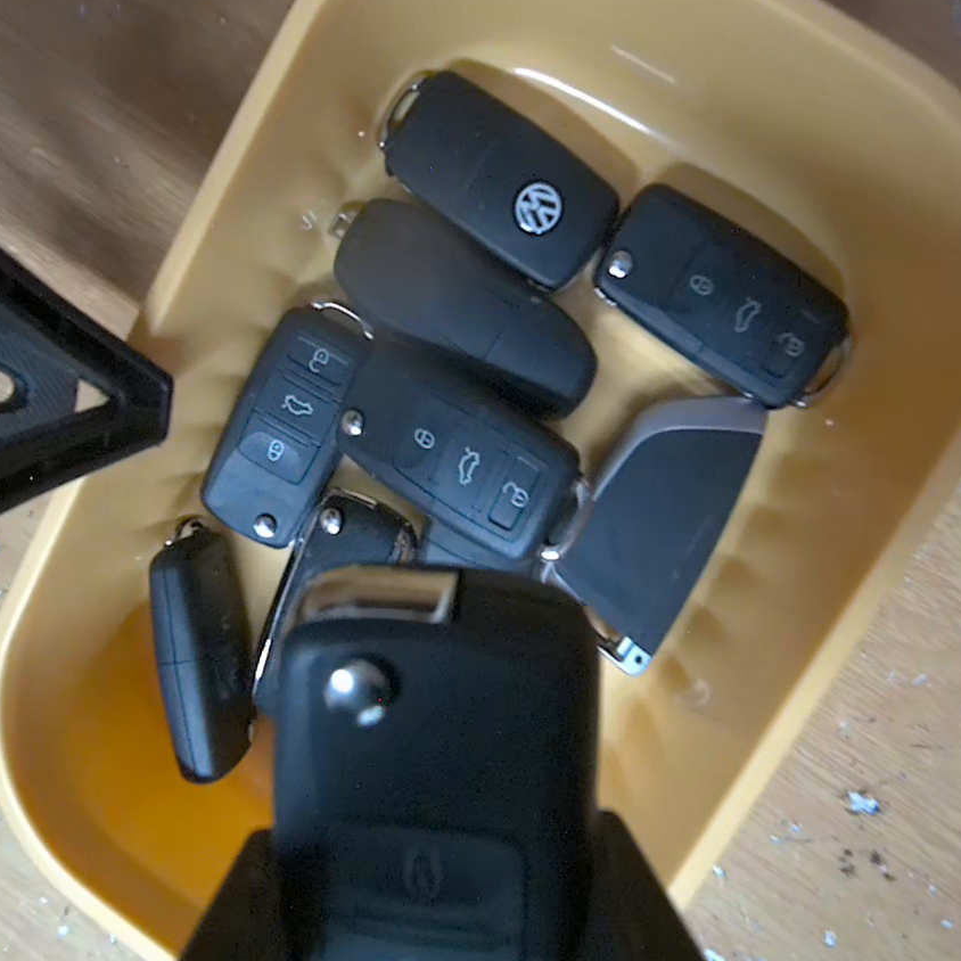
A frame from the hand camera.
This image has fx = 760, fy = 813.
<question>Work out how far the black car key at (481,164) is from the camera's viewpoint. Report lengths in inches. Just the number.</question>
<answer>8.1</answer>
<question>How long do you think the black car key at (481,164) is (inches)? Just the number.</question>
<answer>2.6</answer>
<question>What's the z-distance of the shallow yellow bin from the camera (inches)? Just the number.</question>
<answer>7.6</answer>
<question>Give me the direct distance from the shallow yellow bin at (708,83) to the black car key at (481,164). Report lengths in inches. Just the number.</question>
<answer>2.3</answer>
